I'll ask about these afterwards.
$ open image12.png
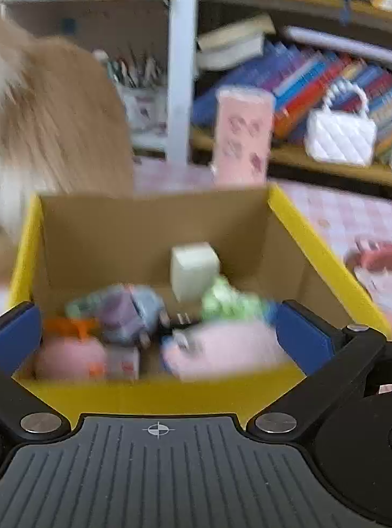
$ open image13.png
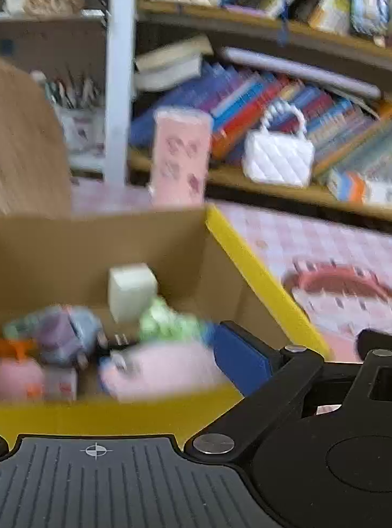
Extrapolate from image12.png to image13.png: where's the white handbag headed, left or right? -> left
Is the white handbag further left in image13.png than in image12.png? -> yes
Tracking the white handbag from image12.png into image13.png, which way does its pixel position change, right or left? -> left
